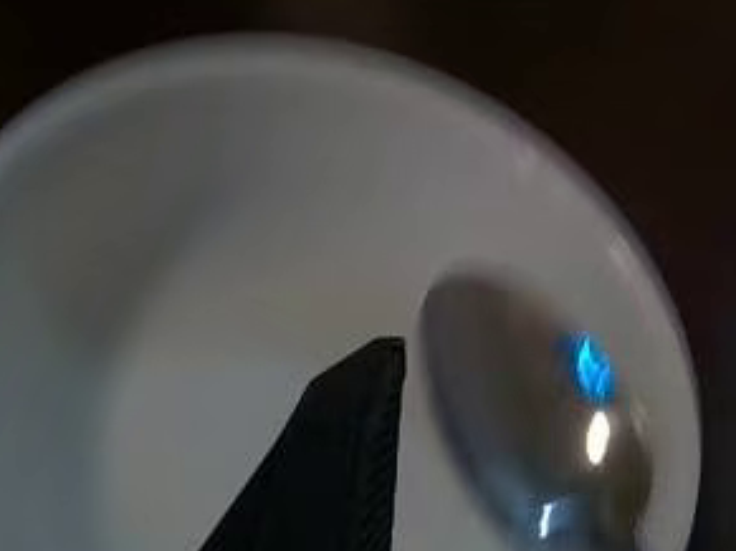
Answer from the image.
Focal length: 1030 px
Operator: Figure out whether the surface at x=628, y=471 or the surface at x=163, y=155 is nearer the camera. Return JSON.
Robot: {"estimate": "surface at x=628, y=471"}
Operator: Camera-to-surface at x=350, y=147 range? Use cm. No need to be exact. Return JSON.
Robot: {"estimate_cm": 23}
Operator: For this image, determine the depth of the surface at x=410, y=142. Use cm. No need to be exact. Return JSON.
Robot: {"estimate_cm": 23}
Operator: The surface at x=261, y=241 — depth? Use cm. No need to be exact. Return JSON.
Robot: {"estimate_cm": 24}
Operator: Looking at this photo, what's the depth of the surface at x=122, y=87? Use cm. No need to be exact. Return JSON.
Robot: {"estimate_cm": 22}
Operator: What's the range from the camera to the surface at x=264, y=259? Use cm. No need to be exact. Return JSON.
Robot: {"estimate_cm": 24}
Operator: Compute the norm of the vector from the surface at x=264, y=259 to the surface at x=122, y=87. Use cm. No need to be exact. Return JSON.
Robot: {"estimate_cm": 5}
